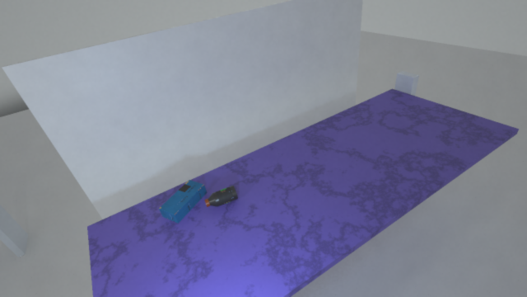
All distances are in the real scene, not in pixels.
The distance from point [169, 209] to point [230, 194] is 23 cm.
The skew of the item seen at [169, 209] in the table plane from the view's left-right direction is 61°.
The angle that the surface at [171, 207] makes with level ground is 1°.
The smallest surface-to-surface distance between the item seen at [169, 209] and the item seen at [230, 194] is 4 cm.
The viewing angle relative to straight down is 56°.
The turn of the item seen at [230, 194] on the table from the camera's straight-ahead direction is 72°.
